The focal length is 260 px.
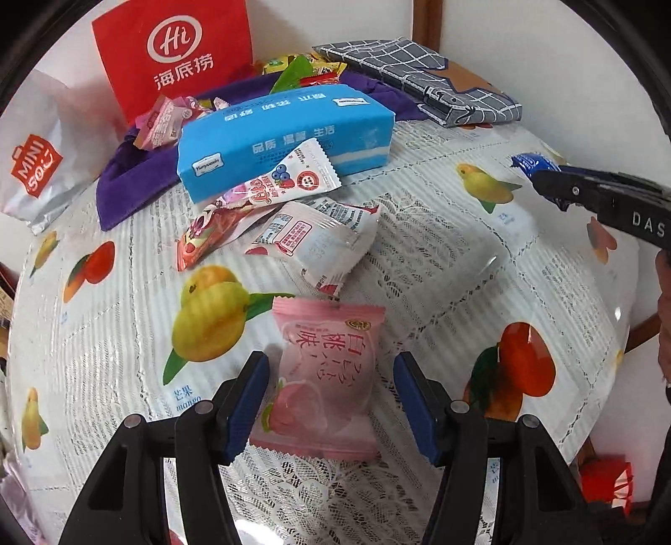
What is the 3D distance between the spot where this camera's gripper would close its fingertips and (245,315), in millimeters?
51

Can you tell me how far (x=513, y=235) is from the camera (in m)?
0.16

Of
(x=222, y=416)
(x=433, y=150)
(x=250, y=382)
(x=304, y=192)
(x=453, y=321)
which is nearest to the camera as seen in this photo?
(x=222, y=416)

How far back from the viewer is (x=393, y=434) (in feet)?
0.35

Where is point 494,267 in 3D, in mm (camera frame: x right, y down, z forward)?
(108, -16, 146)

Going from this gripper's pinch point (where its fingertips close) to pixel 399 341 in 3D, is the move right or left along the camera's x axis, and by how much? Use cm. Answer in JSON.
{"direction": "right", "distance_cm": 3.5}

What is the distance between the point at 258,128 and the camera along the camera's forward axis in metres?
0.14

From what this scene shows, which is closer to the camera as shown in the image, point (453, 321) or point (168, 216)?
point (453, 321)

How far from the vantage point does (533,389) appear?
0.355 feet

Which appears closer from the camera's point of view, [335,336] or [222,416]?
[222,416]

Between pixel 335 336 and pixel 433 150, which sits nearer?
pixel 335 336

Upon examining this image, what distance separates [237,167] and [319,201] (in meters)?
0.06

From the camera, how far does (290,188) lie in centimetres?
14.9

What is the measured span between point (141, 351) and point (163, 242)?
8.8 centimetres

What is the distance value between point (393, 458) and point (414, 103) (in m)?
0.36

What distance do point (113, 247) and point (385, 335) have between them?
0.788 ft

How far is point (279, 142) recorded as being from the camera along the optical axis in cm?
14.1

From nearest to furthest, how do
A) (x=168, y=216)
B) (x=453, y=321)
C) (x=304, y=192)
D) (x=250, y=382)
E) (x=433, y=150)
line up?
(x=250, y=382)
(x=453, y=321)
(x=304, y=192)
(x=168, y=216)
(x=433, y=150)

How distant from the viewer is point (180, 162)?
0.419 ft

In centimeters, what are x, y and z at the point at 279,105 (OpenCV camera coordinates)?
(-3.7, -13.5, 14.9)

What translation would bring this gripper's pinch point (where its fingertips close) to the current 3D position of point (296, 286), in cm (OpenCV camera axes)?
(-1.9, -3.8, 1.3)

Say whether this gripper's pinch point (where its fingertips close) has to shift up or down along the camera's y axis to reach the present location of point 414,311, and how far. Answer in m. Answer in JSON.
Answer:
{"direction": "up", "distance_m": 0.024}

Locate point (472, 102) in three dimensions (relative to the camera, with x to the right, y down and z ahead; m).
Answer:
(0.205, -0.274, 0.254)

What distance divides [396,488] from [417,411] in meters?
0.05

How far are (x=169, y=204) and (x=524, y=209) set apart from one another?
320mm

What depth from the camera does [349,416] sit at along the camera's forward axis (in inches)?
3.90

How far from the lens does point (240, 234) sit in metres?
0.16
